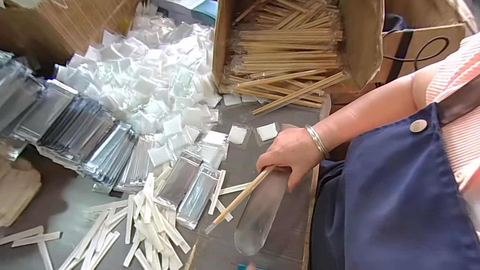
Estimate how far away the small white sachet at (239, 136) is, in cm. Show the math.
Opposite edges: (247, 126), (239, 148)
Real span: about 5.6 cm
Span in the image = sqrt((247 - 239)^2 + (148 - 126)^2) = 23 px
Focal length: about 220 px
Depth = focal length * real span / span in the image = 220 * 5.6 / 23 = 53.6 cm
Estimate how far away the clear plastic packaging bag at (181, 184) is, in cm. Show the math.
Opposite edges: (194, 154), (164, 206)
Real span: about 12.9 cm
Span in the image = sqrt((194 - 164)^2 + (206 - 154)^2) = 60 px
Depth = focal length * real span / span in the image = 220 * 12.9 / 60 = 47.3 cm
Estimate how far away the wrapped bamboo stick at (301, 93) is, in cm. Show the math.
Opposite edges: (244, 119), (344, 74)
Real span: about 27.3 cm
Span in the image = sqrt((344 - 244)^2 + (119 - 74)^2) = 110 px
Depth = focal length * real span / span in the image = 220 * 27.3 / 110 = 54.6 cm
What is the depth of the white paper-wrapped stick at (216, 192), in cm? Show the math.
Opposite edges: (223, 169), (209, 214)
Real span: about 9.8 cm
Span in the image = sqrt((223 - 209)^2 + (214 - 169)^2) = 47 px
Depth = focal length * real span / span in the image = 220 * 9.8 / 47 = 45.9 cm
